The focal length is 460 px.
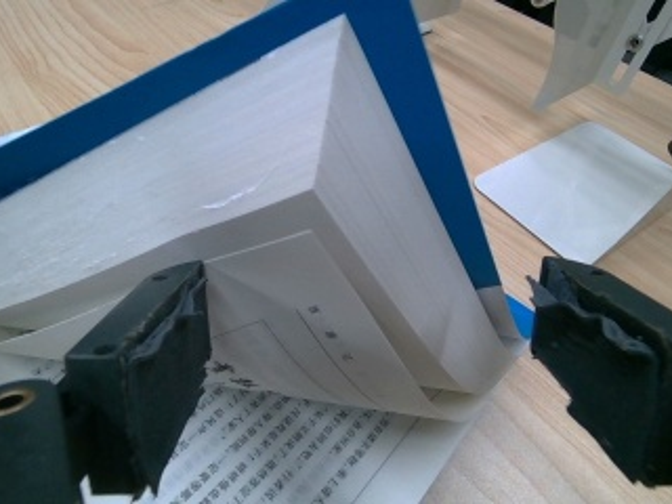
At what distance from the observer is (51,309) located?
139 millimetres

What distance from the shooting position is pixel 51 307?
138 mm

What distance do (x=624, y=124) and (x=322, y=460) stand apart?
32.5 cm

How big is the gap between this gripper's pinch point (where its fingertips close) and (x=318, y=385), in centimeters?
4.4

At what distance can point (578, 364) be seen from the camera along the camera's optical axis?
0.080 m

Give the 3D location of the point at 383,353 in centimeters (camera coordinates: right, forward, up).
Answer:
(1.3, 12.3, -2.7)

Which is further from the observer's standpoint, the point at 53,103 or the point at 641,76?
the point at 641,76

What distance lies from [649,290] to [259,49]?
23.3 centimetres

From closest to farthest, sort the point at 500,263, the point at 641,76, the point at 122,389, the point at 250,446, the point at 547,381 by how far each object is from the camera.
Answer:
the point at 122,389 < the point at 250,446 < the point at 547,381 < the point at 500,263 < the point at 641,76

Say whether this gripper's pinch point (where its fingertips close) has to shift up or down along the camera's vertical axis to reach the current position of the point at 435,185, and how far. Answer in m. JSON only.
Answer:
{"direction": "up", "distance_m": 0.027}

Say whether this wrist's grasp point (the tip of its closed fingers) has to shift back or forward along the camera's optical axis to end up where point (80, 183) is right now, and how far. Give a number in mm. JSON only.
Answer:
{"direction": "forward", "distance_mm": 22}

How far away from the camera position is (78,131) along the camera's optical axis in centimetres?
13.3

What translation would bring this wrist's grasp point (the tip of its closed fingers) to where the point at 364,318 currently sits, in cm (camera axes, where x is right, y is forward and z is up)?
(-0.1, 0.2, -0.8)

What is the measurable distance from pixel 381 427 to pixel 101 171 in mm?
136

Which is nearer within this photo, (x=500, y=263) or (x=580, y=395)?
(x=580, y=395)

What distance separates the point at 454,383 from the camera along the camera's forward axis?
0.482 feet

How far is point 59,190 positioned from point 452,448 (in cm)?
16.7

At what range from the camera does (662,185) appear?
0.293 m

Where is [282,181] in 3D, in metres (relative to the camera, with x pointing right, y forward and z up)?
(-0.011, 0.096, 0.015)

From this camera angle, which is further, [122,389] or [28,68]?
[28,68]

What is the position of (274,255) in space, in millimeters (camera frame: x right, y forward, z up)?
(-14, 104, -1)

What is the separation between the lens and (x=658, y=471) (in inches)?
2.60

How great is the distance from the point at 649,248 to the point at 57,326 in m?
0.290

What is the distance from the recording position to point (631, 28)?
0.950 feet

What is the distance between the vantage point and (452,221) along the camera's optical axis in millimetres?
137

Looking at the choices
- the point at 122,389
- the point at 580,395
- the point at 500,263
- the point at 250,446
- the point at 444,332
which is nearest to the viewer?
the point at 122,389

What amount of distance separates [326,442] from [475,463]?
58 mm
